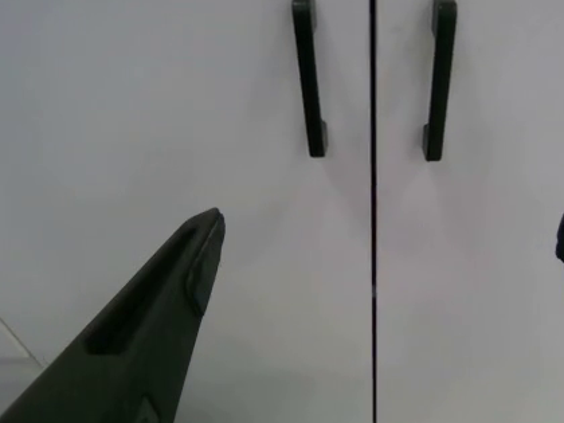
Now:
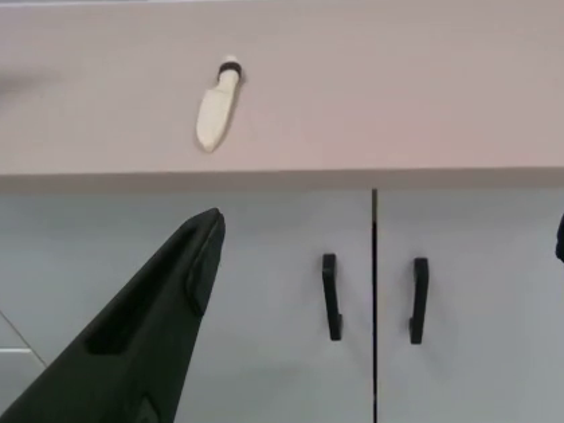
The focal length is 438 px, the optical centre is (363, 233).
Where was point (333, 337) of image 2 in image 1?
[314, 153]
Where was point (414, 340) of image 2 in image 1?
[430, 156]
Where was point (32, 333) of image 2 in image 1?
out of view
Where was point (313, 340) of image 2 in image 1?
[288, 179]
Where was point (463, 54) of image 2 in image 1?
out of view
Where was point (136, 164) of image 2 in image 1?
out of view
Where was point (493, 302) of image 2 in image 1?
[546, 92]
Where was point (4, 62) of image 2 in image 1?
out of view
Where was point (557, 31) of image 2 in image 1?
out of view
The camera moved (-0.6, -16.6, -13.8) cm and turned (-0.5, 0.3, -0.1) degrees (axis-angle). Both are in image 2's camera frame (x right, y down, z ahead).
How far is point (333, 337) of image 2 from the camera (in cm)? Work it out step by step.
Same point in image 1: (314, 153)
Lens distortion: small
With the camera's turn undone = (314, 153) rotated by (0.5, -0.3, 0.1) degrees = (312, 149)
Disparity in y = 149 - 337 = -188 px
Pixels from centre = 149 - 233 = -84 px
Depth = (focal length * move down - pixels from centre * move ahead) / disparity = (438 * (-16.6) - (-84) * (-13.8)) / (-188) = (-7270.8 - 1159.2) / (-188) = -8430 / (-188) = 44.8 cm
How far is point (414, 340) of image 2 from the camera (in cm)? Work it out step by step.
Same point in image 1: (430, 156)
Lens distortion: small
With the camera's turn undone = (430, 156) rotated by (0.5, -0.3, 0.1) degrees = (428, 152)
Disparity in y = 152 - 340 = -188 px
Pixels from centre = 152 - 233 = -81 px
Depth = (focal length * move down - pixels from centre * move ahead) / disparity = (438 * (-16.6) - (-81) * (-13.8)) / (-188) = (-7270.8 - 1117.8) / (-188) = -8388.6 / (-188) = 44.6 cm
